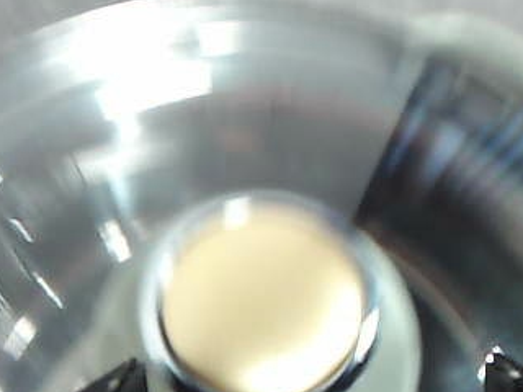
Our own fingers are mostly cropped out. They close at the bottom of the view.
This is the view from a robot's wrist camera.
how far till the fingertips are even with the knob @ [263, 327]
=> Around 11 millimetres
